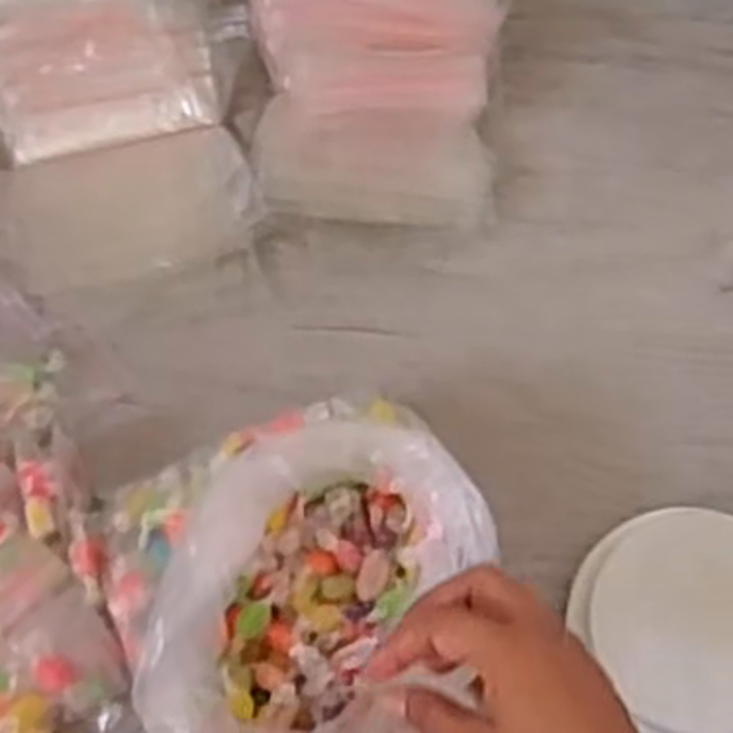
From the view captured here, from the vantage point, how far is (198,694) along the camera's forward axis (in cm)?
56.1

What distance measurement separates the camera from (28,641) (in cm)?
62.4

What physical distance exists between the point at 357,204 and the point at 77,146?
0.17 m

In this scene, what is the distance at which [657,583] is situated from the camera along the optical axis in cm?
61.5

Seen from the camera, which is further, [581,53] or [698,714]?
[581,53]

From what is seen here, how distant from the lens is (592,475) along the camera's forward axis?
69.4cm

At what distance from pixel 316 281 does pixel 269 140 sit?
0.268 ft

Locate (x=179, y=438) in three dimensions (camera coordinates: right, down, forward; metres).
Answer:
(-0.104, 0.040, 0.699)

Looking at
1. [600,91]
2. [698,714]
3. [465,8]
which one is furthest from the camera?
[600,91]

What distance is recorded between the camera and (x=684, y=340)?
28.46 inches

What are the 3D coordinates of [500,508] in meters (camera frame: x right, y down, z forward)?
(0.074, 0.078, 0.684)

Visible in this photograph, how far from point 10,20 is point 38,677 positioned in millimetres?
366

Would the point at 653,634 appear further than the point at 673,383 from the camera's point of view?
No

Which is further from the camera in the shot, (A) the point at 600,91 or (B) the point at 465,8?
(A) the point at 600,91

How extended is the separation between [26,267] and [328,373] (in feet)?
0.61

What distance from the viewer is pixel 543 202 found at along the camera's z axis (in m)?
0.75

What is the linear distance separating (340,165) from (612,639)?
297 millimetres

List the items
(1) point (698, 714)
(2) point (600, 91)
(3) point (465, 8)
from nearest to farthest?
(1) point (698, 714) < (3) point (465, 8) < (2) point (600, 91)

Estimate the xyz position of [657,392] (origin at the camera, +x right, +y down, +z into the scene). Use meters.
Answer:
(0.164, 0.016, 0.712)

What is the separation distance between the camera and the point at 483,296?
0.73m

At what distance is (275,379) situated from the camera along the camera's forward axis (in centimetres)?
71.1

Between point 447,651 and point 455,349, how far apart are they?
27.2 centimetres

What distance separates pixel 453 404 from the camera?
70.7 centimetres
